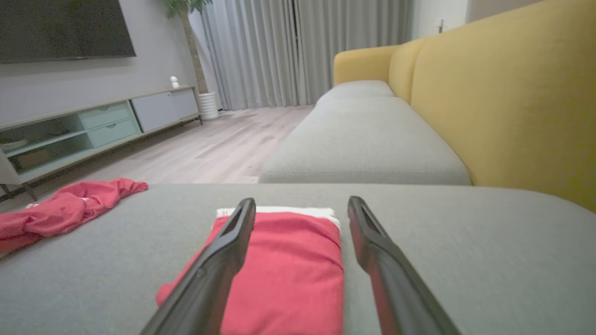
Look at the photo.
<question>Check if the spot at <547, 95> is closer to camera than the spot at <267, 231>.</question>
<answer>Nope</answer>
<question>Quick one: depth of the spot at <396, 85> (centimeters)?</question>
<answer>179</answer>
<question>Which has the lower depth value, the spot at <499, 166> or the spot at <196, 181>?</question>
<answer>spot at <499, 166></answer>
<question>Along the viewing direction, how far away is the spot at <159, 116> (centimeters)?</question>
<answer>237</answer>
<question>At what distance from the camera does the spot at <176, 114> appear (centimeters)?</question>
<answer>261</answer>
